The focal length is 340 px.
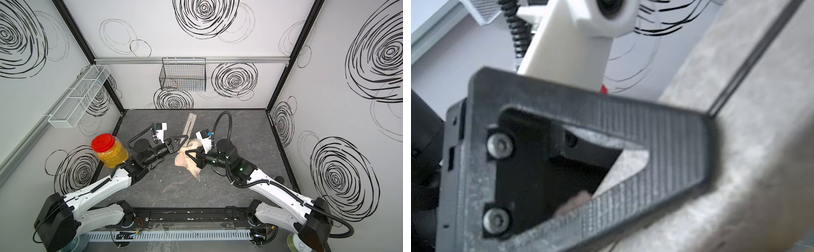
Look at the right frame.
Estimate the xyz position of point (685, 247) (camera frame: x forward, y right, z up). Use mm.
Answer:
(74, 17, -26)

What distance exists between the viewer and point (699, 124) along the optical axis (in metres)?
0.073

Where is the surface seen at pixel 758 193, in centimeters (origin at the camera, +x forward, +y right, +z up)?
(7.0, 3.0, -1.3)

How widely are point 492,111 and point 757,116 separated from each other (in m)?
0.073

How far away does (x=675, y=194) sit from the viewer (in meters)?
0.072

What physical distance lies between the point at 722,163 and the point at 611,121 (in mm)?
28

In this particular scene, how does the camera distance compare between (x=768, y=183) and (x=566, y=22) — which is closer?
(x=768, y=183)

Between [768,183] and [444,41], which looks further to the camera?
[444,41]

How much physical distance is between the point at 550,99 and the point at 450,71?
0.576 m

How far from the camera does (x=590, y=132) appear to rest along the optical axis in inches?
3.51

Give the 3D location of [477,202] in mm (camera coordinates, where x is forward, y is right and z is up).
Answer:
(98, -40, -21)

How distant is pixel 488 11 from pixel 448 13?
7.9 centimetres

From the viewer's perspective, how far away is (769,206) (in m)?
0.075

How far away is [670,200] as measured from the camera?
73 millimetres

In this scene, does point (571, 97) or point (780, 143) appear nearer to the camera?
point (780, 143)

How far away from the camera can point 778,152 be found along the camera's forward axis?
6.7 cm

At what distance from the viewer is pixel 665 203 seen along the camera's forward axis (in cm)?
7.3

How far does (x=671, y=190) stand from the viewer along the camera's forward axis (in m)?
0.072

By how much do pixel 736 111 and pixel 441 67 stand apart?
61.7 centimetres

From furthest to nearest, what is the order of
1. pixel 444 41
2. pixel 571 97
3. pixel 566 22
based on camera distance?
pixel 444 41 > pixel 566 22 > pixel 571 97

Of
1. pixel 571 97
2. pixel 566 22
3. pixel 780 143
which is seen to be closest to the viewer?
pixel 780 143

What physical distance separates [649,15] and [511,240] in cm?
70.8

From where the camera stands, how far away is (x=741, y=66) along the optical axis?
0.245 ft
